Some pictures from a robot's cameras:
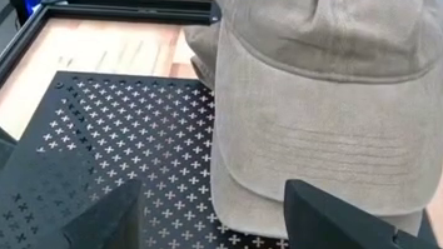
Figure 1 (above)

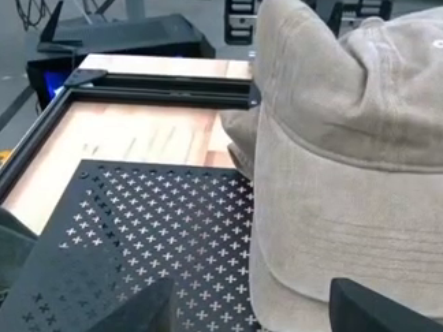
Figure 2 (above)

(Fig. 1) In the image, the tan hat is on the right.
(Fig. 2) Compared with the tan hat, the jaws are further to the left in the image.
